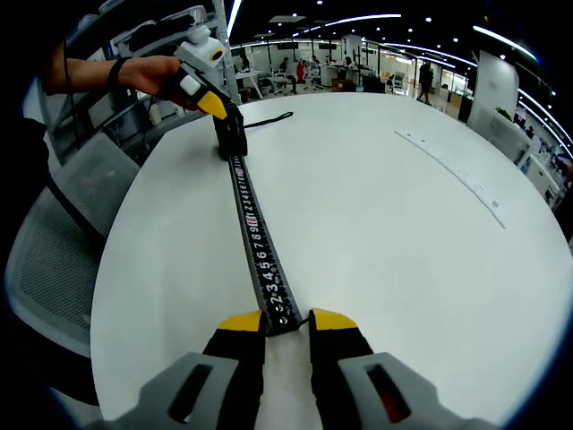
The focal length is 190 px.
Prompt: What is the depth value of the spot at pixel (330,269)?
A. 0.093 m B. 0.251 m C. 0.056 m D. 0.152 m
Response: D

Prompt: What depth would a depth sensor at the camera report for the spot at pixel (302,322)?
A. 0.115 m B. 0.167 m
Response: A

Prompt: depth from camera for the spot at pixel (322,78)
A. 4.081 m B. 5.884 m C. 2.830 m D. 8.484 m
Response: A

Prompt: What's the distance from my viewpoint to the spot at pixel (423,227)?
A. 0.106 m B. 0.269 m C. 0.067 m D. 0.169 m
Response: D

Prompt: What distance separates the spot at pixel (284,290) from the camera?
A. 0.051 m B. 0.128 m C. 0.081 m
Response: B

